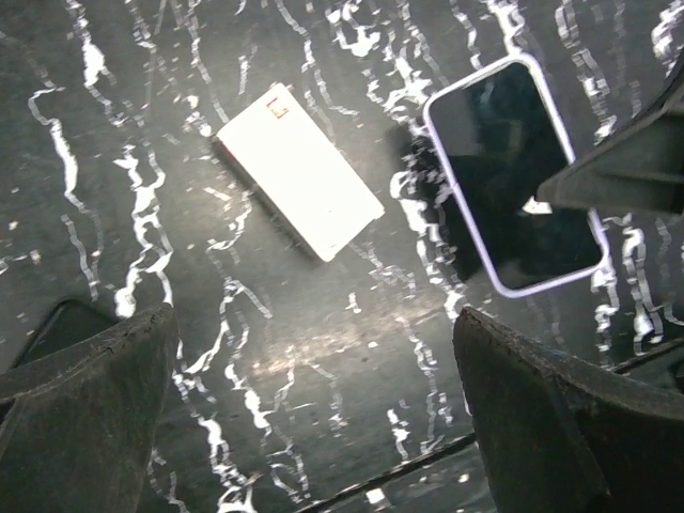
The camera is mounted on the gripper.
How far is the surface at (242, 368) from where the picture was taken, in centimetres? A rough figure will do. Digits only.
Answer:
32
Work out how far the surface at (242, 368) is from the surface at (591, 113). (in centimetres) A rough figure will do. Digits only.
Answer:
36
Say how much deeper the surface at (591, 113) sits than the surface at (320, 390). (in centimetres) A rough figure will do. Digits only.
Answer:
7
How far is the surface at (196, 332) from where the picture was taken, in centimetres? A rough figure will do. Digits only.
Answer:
32
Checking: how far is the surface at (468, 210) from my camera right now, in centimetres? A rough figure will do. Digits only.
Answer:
32
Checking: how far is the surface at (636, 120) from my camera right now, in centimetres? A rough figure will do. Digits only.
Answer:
28
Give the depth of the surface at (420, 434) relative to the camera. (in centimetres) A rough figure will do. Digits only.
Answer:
36
